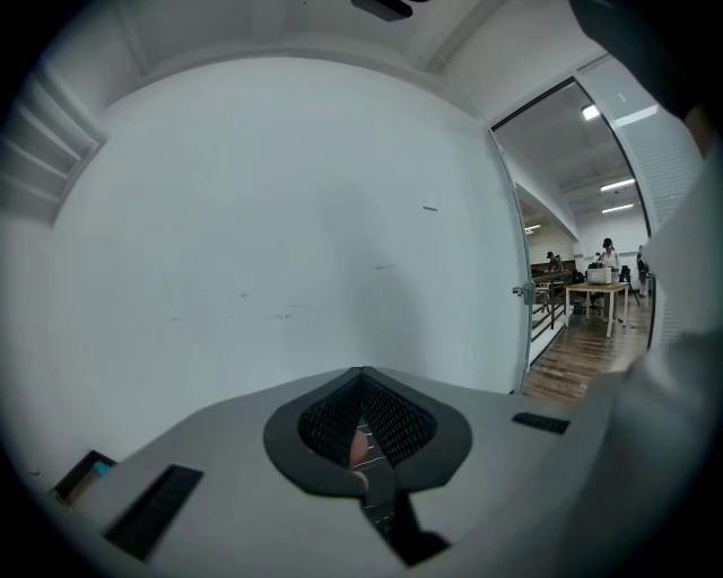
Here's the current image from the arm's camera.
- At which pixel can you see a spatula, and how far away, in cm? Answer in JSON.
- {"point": null, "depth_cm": null}
